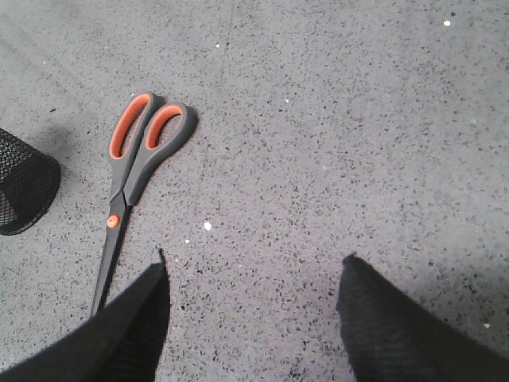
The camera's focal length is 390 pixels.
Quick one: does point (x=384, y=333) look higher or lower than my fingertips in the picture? In the picture, point (x=384, y=333) appears lower than the fingertips.
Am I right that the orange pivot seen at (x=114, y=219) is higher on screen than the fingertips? Yes.
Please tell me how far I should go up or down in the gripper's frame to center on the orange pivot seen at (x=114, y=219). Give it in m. The up/down move of the end effector in its own frame that lines it up with the orange pivot seen at (x=114, y=219) is 0.061 meters down.
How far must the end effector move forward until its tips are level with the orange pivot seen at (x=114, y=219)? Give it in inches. Counting only the direction the gripper points, the orange pivot seen at (x=114, y=219) is ahead of the jaw tips by 6.9 inches.
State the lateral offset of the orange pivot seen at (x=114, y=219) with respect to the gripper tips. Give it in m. The TCP must translate sideways to align with the orange pivot seen at (x=114, y=219), by 0.108 meters to the left.
